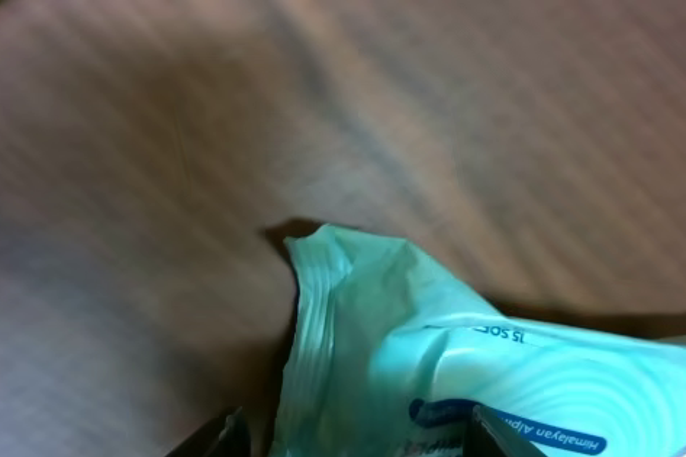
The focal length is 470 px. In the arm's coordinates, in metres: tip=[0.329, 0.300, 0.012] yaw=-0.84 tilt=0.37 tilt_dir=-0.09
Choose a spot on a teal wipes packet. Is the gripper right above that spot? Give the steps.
Teal wipes packet: at (474, 392)
Going straight down, the gripper lands at: (347, 421)
Gap right in the image ≈ 0.026 m
Gap up in the image ≈ 0.006 m
Image right, in the arm's axes = (cos(yaw), sin(yaw)) = (cos(-0.84), sin(-0.84)) = (0.667, -0.745)
Image up, in the arm's axes = (-sin(yaw), cos(yaw)) = (0.745, 0.667)
Move = gap right · image right + gap up · image up = 0.026 · (0.667, -0.745) + 0.006 · (0.745, 0.667) = (0.022, -0.015) m
Goal = tip + move = (0.329, 0.300) + (0.022, -0.015) = (0.351, 0.285) m
Length of the move = √(0.022² + (-0.015)²) = 0.027 m
Lined up (within 0.02 m)? 0.027 ≥ 0.02, so no
